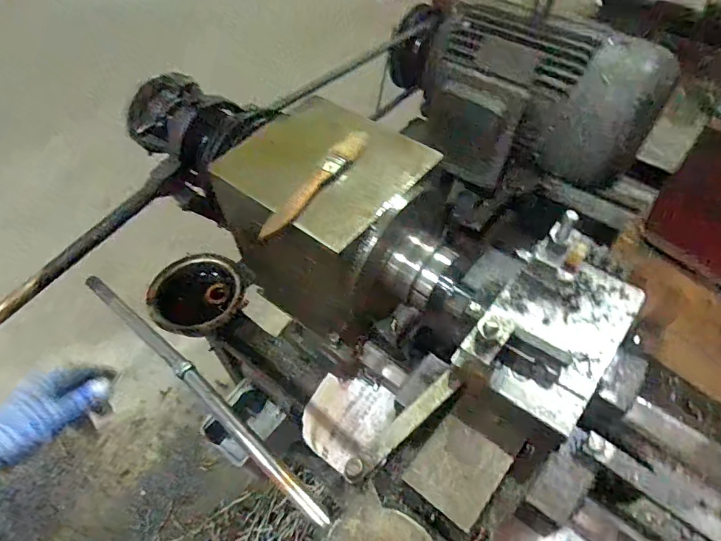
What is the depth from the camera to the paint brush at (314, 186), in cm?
41.9
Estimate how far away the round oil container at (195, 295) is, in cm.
66.4
